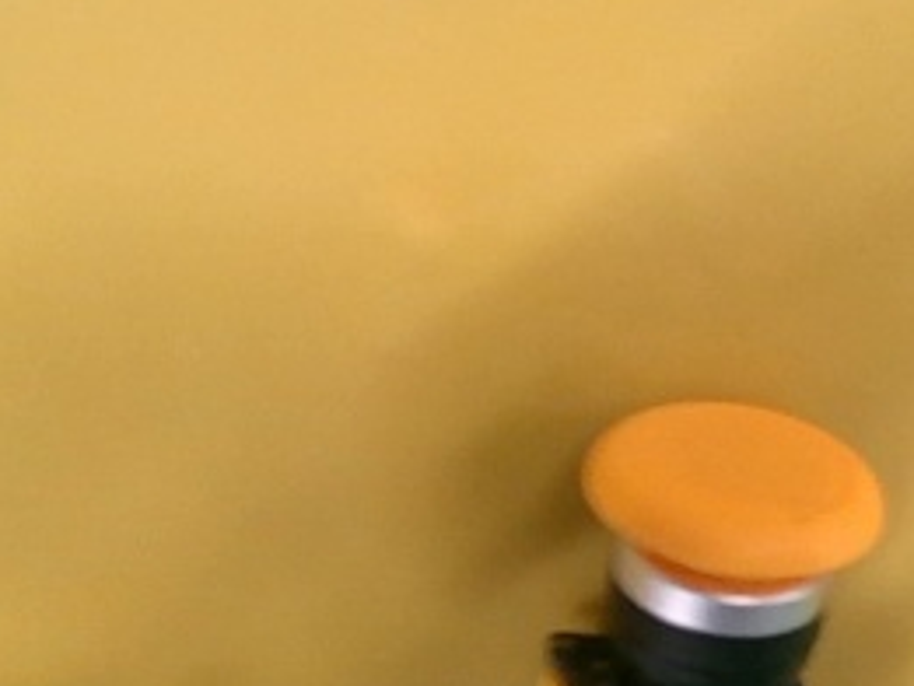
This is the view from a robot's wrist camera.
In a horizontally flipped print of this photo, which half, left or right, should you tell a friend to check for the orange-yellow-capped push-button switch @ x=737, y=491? Left.
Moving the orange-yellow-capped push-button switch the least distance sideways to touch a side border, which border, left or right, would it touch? Right.
